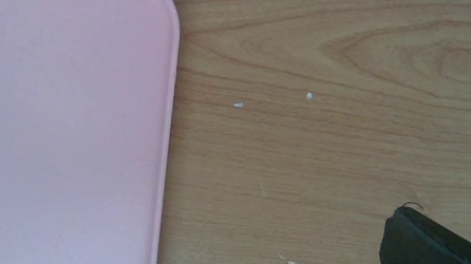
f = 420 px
left/right distance from the fingertips to the plain pink rounded tray seen at [10, 78]
(Unit: millimetres) Answer in a sentence.
Lining my fingers up with the plain pink rounded tray seen at [10, 78] takes a sideways move of 95 millimetres to the left.
Ignoring left-right and up-down, how far ahead of the fingers along the gripper's pointing direction is the plain pink rounded tray seen at [10, 78] in millimetres? Answer in a sentence.
Depth-wise, along the approach, the plain pink rounded tray seen at [10, 78] lies in front of the fingers by 123 millimetres.
